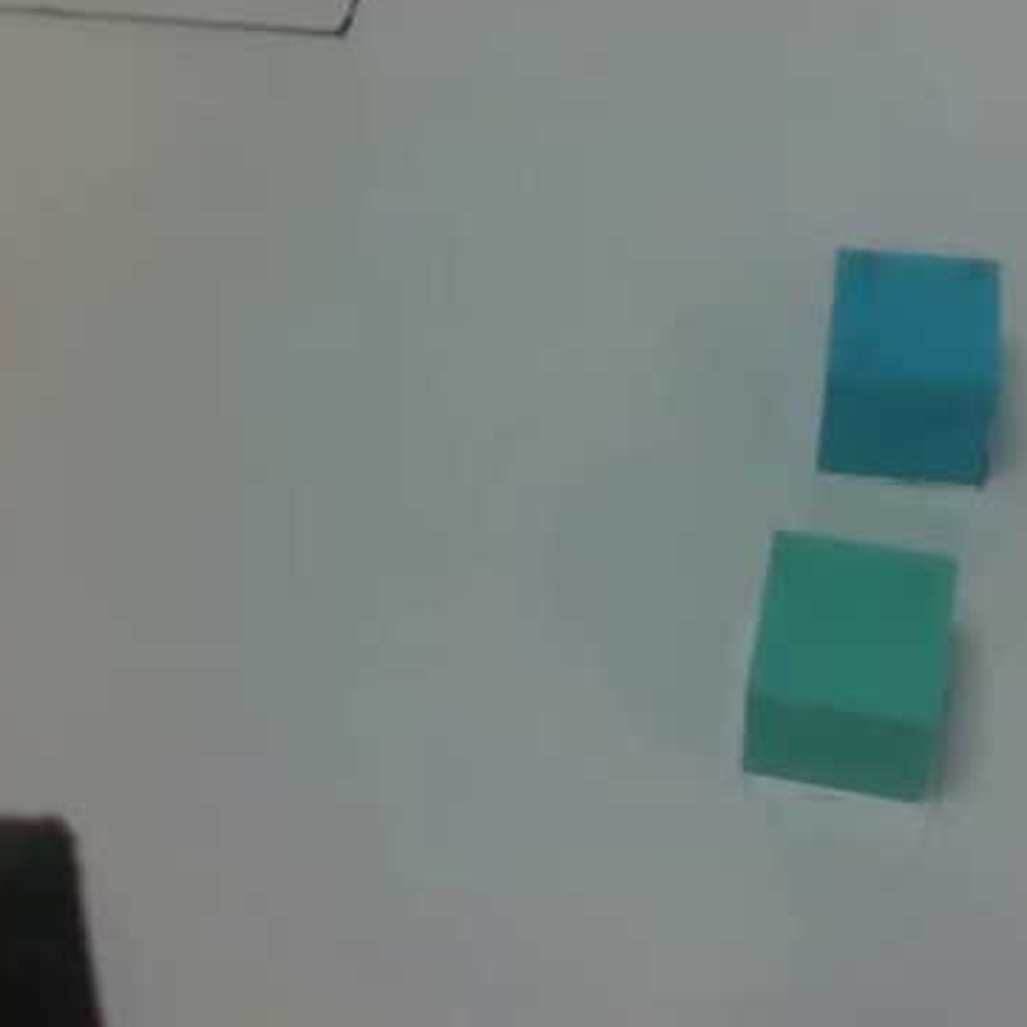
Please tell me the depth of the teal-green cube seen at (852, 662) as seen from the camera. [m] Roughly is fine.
0.36 meters.
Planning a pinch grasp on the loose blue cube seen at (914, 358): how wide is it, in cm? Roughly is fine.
4 centimeters.
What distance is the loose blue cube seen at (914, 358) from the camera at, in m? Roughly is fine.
0.40 meters.
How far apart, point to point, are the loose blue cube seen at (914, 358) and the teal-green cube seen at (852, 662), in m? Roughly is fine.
0.08 meters.
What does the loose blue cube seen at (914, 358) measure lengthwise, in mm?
56 millimeters.
